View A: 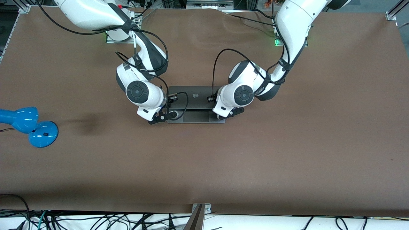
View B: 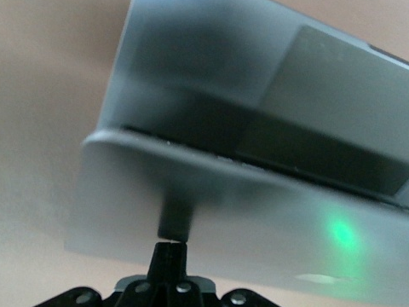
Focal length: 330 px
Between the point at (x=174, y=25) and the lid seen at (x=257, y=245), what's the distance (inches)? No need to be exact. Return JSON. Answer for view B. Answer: {"answer_in": 6}
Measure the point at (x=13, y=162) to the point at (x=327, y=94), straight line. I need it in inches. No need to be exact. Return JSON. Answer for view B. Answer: {"answer_in": 8}
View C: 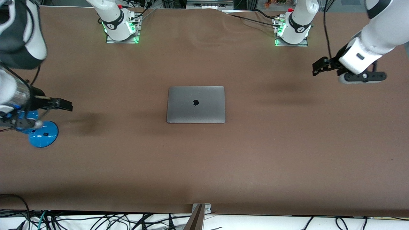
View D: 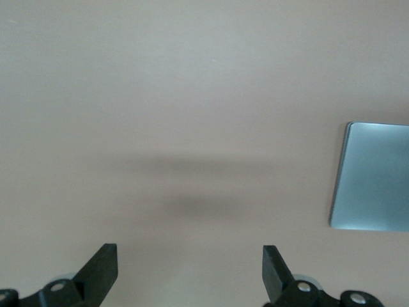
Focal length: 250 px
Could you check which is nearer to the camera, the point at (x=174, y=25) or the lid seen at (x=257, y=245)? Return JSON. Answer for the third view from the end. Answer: {"answer": "point at (x=174, y=25)"}
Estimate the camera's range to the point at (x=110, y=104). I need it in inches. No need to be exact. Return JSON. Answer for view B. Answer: {"answer_in": 7}
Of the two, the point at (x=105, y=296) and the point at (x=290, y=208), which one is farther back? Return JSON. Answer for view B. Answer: {"answer": "point at (x=105, y=296)"}
